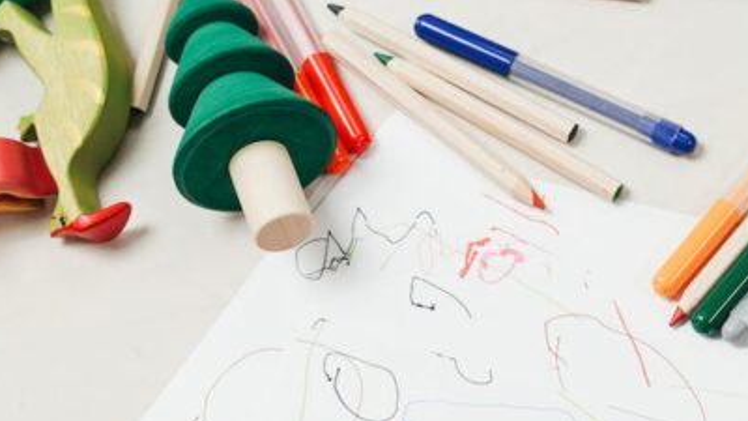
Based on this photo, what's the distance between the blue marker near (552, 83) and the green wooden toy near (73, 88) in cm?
22.0
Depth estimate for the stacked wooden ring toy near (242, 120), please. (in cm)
79.3
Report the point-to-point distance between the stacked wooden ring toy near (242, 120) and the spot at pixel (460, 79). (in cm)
11.4
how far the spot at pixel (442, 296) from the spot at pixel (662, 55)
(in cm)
15.9
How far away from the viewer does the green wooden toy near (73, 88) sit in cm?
85.2
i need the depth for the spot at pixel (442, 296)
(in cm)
81.2
